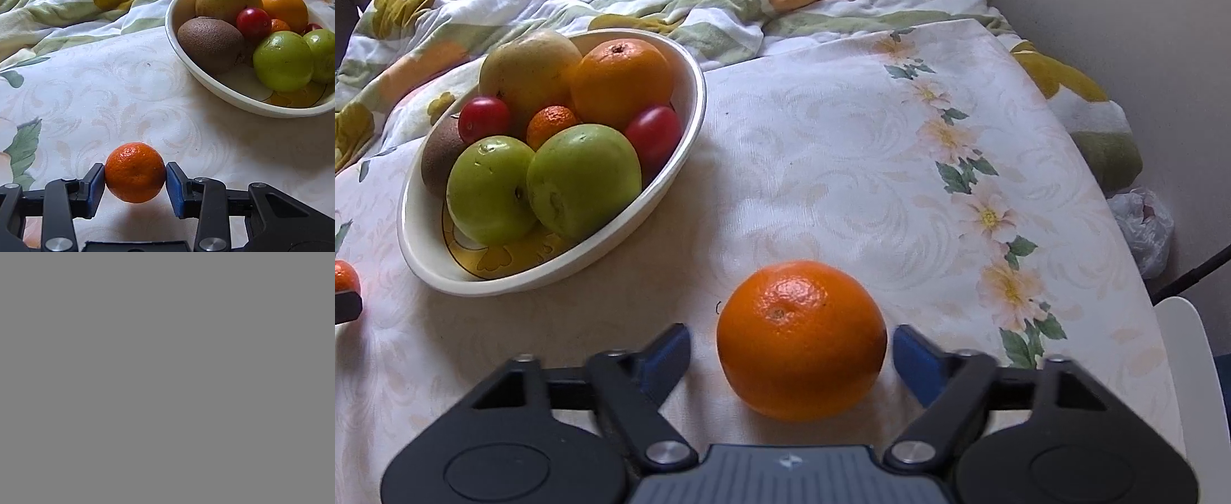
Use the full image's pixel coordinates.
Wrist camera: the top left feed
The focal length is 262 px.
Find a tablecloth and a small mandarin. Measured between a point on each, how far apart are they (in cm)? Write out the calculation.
Tablecloth: pixel (101, 89), depth ≈ 23.3 cm
Small mandarin: pixel (134, 172), depth ≈ 13.3 cm
Offset in the image plane ≈ 5.9 cm
Depth offset = 23.3 - 13.3 = 10.0 cm
Distance = √(offset in the image plane² + depth offset²) = √(5.9² + 10.0²) = 11.6 cm
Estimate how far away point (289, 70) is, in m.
0.181
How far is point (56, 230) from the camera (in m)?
0.068
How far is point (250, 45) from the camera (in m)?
0.207
